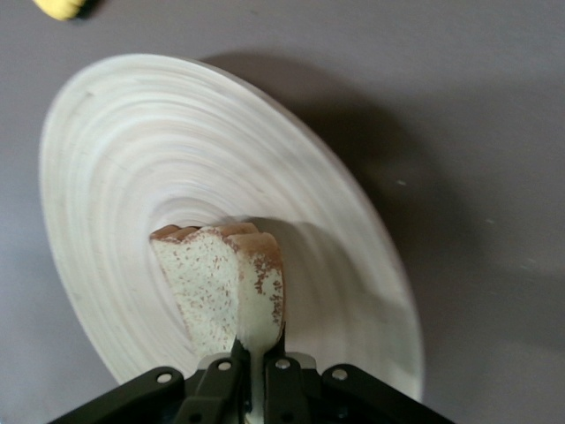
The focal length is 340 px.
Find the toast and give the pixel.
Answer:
(231,287)

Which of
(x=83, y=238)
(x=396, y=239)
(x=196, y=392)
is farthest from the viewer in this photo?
(x=83, y=238)

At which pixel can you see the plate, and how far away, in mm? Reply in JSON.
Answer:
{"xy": [132, 177], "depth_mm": 234}

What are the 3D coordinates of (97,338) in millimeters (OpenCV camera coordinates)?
(-172, 116, 312)

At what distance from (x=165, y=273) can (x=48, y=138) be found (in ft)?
0.423

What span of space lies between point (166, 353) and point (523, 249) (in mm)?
271

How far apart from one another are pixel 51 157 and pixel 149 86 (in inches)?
4.86

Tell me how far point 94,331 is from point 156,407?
25.3 centimetres

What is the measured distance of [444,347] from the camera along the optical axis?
179mm

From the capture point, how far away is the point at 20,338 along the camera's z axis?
59.7cm

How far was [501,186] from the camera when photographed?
14.2 centimetres

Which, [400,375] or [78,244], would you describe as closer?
[400,375]

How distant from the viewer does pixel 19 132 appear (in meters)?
0.357

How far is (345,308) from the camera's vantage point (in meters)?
0.171

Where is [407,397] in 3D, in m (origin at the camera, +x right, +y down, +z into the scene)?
(0.036, 0.053, 0.098)

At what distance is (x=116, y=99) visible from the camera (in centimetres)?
19.4

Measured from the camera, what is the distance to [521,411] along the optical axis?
16.8cm

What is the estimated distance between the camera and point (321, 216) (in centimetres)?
15.6

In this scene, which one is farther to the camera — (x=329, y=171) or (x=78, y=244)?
(x=78, y=244)
